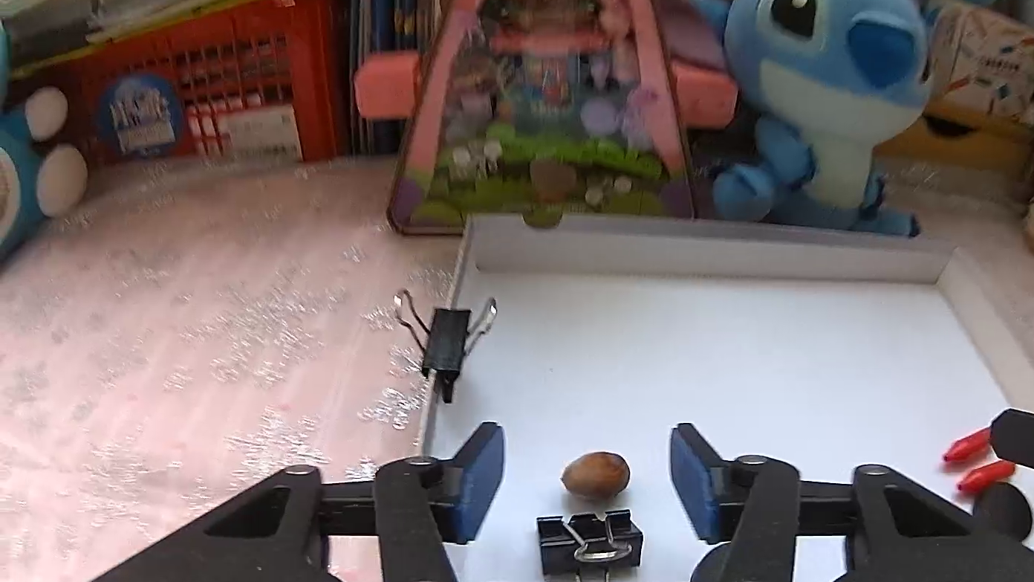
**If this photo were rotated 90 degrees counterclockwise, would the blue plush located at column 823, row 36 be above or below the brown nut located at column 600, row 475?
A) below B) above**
B

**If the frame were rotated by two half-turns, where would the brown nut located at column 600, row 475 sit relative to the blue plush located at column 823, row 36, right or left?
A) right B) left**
B

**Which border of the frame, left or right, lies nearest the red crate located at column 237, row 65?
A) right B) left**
B

